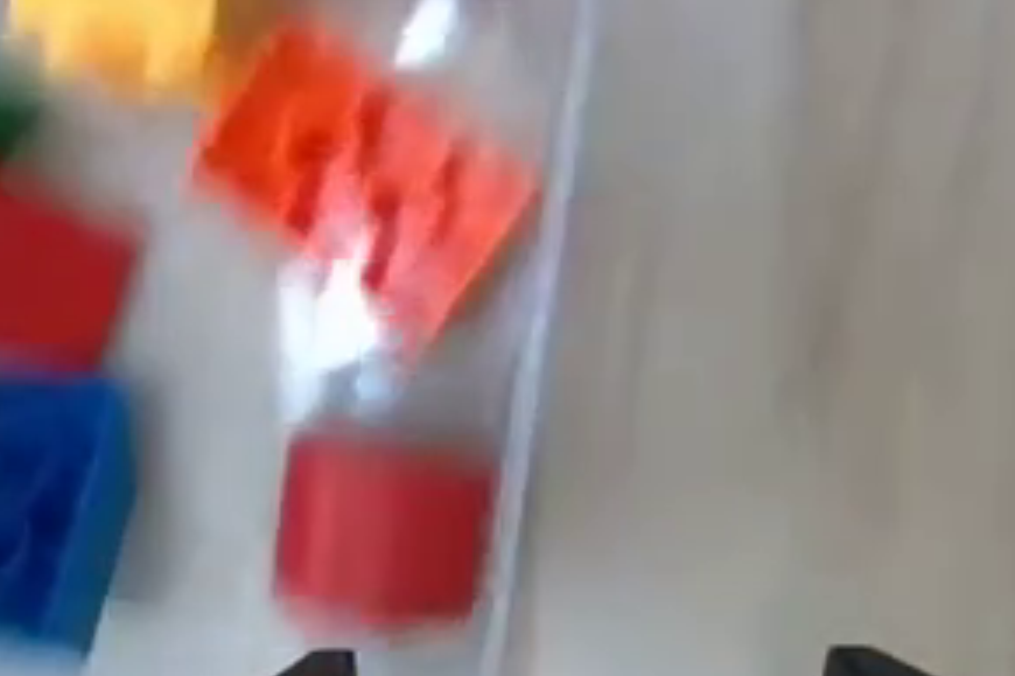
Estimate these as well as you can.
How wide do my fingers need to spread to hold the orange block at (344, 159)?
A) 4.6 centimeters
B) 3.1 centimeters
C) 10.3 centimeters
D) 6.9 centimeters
B)
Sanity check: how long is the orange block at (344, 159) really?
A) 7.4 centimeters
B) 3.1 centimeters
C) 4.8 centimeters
C)
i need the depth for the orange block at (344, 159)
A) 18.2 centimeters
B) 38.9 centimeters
A)
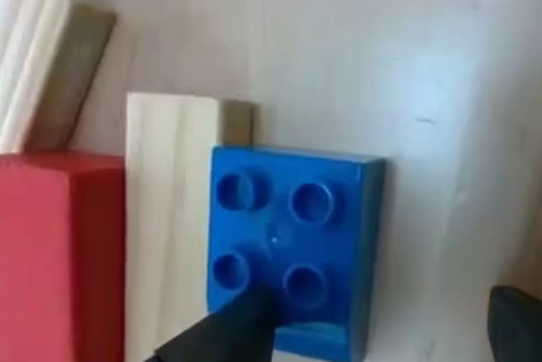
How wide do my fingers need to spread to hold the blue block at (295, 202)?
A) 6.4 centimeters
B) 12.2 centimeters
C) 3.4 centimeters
C)
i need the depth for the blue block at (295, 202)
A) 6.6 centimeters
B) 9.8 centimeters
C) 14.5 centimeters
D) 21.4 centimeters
B)
